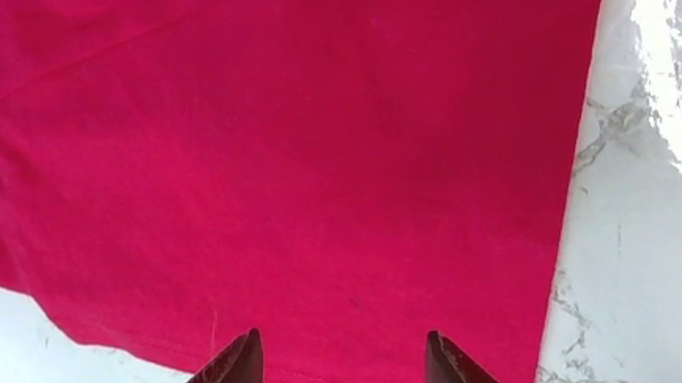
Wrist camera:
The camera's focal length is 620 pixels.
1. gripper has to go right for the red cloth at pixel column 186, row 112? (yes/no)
No.
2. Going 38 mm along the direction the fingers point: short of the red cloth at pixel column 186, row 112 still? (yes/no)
Yes.
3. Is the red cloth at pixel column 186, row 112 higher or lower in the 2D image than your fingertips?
Higher.
